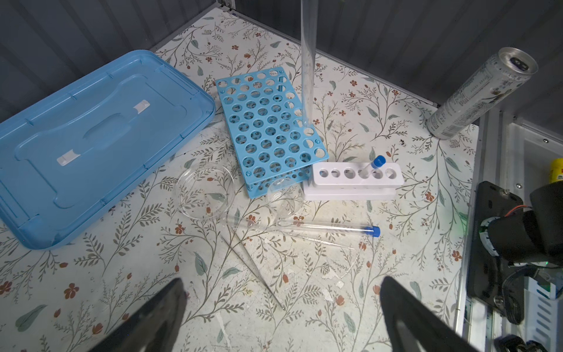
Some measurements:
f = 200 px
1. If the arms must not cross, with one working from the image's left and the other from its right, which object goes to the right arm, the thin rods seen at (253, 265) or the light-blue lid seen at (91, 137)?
the thin rods
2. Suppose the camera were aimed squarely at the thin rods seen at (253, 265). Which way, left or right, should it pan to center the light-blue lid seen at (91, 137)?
left
